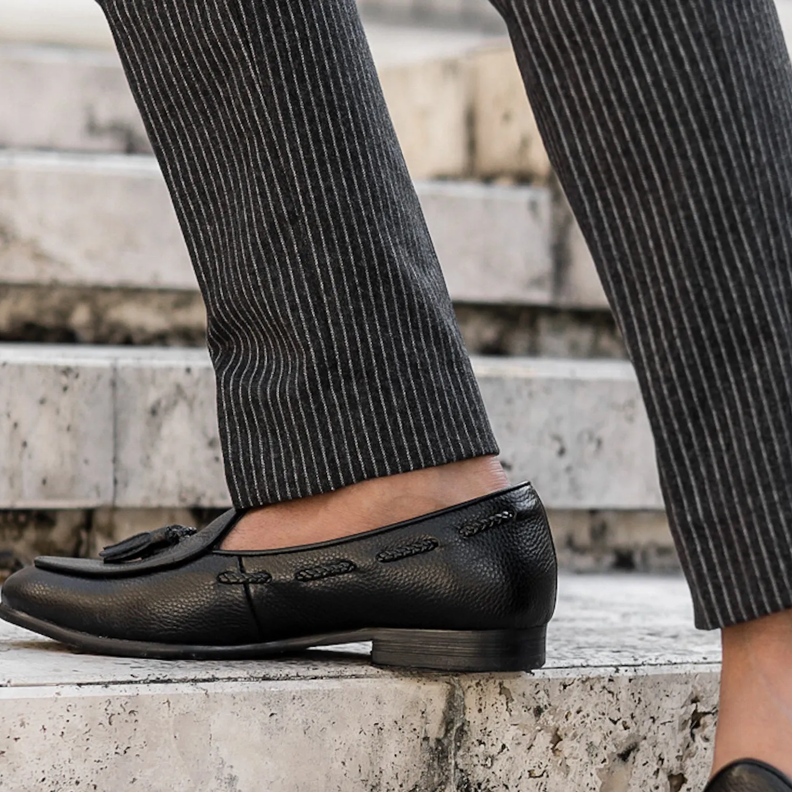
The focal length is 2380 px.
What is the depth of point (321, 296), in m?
1.21
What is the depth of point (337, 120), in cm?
119.6
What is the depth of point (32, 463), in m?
1.53
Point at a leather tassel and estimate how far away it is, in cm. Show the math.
Location: (145, 544)
Edge pixels: (101, 558), (195, 527)
Apparent span = sqrt((195 - 101)^2 + (558 - 527)^2) = 99 px
Real span: about 5.3 cm
Distance from the camera = focal length * real span / apparent span = 2380 * 5.3 / 99 = 127.4 cm
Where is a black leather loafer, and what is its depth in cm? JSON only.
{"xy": [312, 591], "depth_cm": 122.3}
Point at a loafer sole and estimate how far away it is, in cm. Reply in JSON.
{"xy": [382, 645], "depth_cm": 123.5}
